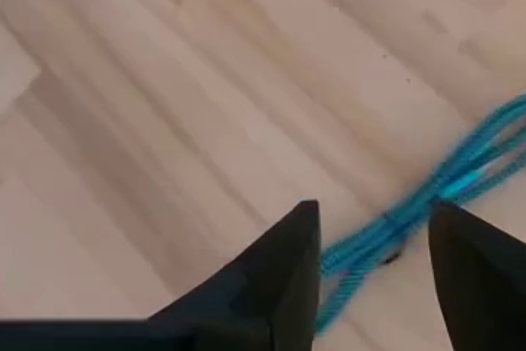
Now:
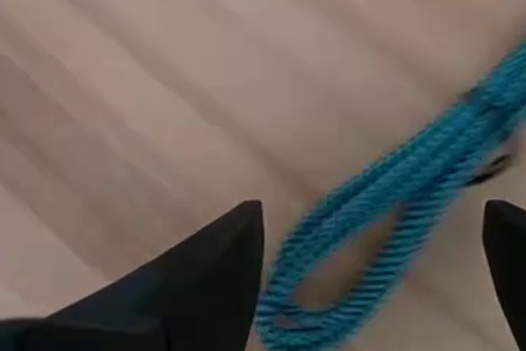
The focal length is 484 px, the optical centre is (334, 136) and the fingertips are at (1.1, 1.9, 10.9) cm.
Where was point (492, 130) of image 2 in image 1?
[393, 235]
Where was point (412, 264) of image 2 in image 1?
[346, 308]
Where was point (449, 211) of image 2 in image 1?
[369, 278]
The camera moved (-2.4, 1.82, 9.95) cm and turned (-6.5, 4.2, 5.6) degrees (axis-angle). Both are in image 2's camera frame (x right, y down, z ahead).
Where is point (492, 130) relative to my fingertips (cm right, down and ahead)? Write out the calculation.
In image 1: (393, 235)
Lens distortion: small
Without the rotation = (393, 235) rotated by (6.5, -4.2, -5.6) degrees = (363, 174)
Parallax in x = 363 - 492 = -129 px
Pixels from centre = 363 - 334 = 29 px
Depth = (focal length · move right - pixels from centre · move ahead) / parallax = (484 · (-2.4) - 29 · 9.95) / (-129) = (-1161.6 - 288.55) / (-129) = -1450.15 / (-129) = 11.2 cm
Right of the camera = (x - centre x) · depth / focal length = (492 - 334) · 11.2 / 484 = 3.7 cm
Down from the camera = (y - centre y) · depth / focal length = (130 - 136) · 11.2 / 484 = -0.1 cm
Offset = (right, down, depth) - fingertips = (3.7, -0.1, 11.2) - (1.1, 1.9, 10.9) = (2.6, -2.0, 0.3) cm
Is that point where the fingertips would close? maybe
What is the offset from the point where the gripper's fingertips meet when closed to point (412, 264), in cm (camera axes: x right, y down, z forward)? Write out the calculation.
In image 1: (346, 308)
Lens distortion: small
Without the rotation = (346, 308) rotated by (6.5, -4.2, -5.6) degrees = (324, 248)
Parallax in x = 324 - 412 = -88 px
Pixels from centre = 324 - 334 = -10 px
Depth = (focal length · move right - pixels from centre · move ahead) / parallax = (484 · (-2.4) - (-10) · 9.95) / (-88) = (-1161.6 - (-99.5)) / (-88) = -1062.1 / (-88) = 12.1 cm
Right of the camera = (x - centre x) · depth / focal length = (412 - 334) · 12.1 / 484 = 1.9 cm
Down from the camera = (y - centre y) · depth / focal length = (264 - 136) · 12.1 / 484 = 3.2 cm
Offset = (right, down, depth) - fingertips = (1.9, 3.2, 12.1) - (1.1, 1.9, 10.9) = (0.8, 1.3, 1.2) cm
Is that point where the fingertips would close? maybe
